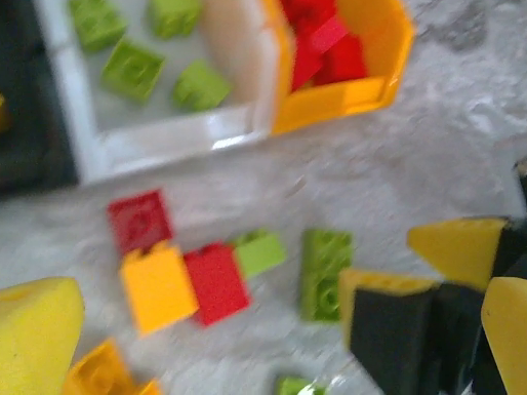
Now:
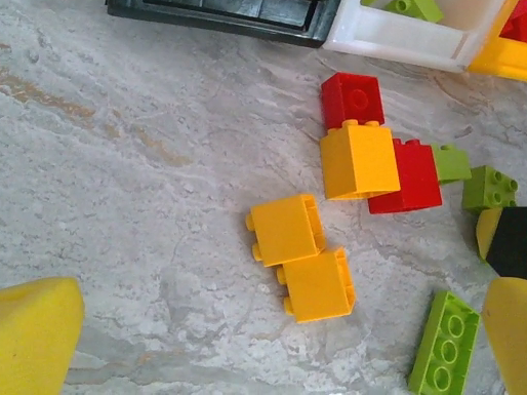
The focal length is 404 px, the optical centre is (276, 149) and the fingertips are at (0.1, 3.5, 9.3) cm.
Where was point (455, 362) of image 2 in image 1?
out of view
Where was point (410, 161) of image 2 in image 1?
[207, 273]
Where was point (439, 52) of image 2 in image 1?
[230, 134]
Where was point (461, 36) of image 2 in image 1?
[246, 112]
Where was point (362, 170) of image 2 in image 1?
[146, 311]
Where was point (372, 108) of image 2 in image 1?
[159, 225]
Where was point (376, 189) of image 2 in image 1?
[168, 321]
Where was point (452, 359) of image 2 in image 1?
out of view
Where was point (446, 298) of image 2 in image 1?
[284, 386]
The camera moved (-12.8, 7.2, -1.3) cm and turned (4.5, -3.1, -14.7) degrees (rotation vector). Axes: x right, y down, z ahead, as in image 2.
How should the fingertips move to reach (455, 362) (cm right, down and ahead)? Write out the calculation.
In image 1: out of view, so can't triangulate
Depth ≈ 24.1 cm
Right of the camera ≈ 10.8 cm
Down from the camera ≈ 12.9 cm
Offset = (right, down, depth) − fingertips = (10.8, 12.9, 24.1) − (0.1, 3.5, 9.3) = (10.7, 9.4, 14.8) cm
Is that point where the fingertips would close? no
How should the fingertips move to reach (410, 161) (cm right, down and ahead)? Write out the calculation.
In image 1: (207, 273)
Lens distortion: small
Corrected for the turn = (207, 273) rotated by (-4.5, 3.1, 14.7) degrees = (194, 287)
Shift in x = 194 − 410 = -216 px
Pixels from centre = 194 − 276 = -82 px
Depth = (focal length × move right − pixels from centre × move ahead) ÷ shift = (404 × (-12.8) − (-82) × (-1.3)) ÷ (-216) = (-5171.2 − 106.6) ÷ (-216) = -5277.8 ÷ (-216) = 24.4 cm
Right of the camera = (x − centre x) × depth ÷ focal length = (410 − 276) × 24.4 ÷ 404 = 8.1 cm
Down from the camera = (y − centre y) × depth ÷ focal length = (161 − 149) × 24.4 ÷ 404 = 0.7 cm
Offset = (right, down, depth) − fingertips = (8.1, 0.7, 24.4) − (0.1, 3.5, 9.3) = (8.0, -2.8, 15.1) cm
Is that point where the fingertips would close? no
